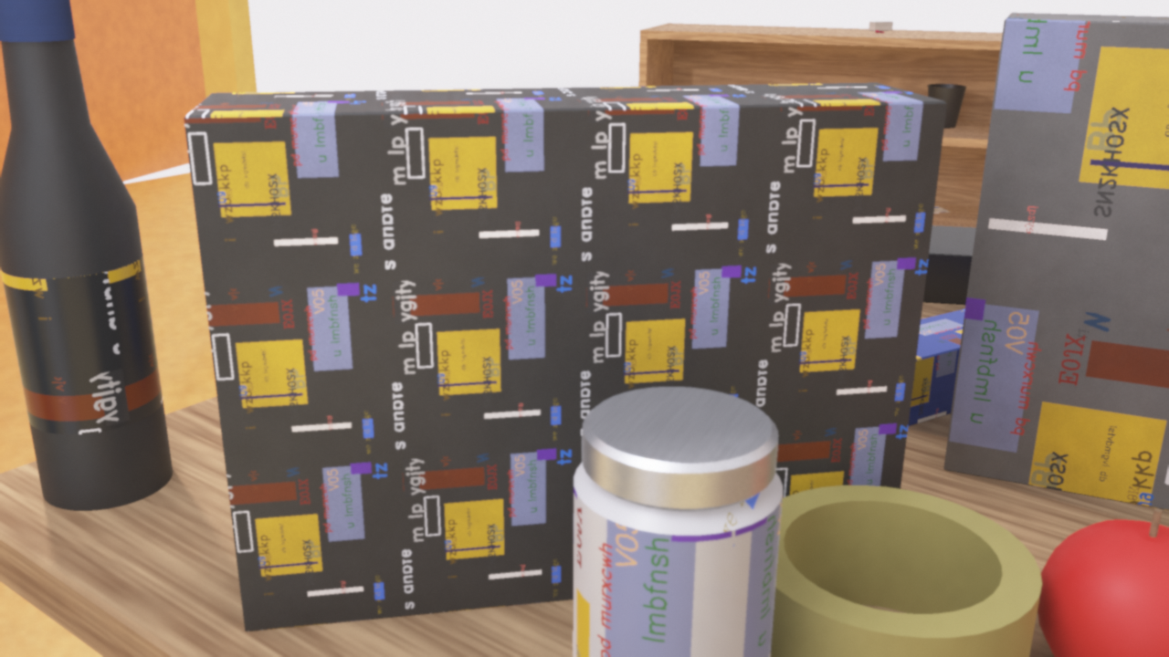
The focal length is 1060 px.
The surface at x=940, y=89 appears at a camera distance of 213.9 cm.
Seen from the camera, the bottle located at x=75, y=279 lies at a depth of 46.8 cm.
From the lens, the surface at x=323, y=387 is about 38.7 cm away.
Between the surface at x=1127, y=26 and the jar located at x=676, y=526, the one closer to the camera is the jar located at x=676, y=526.
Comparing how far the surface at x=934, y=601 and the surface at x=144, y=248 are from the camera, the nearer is the surface at x=934, y=601.
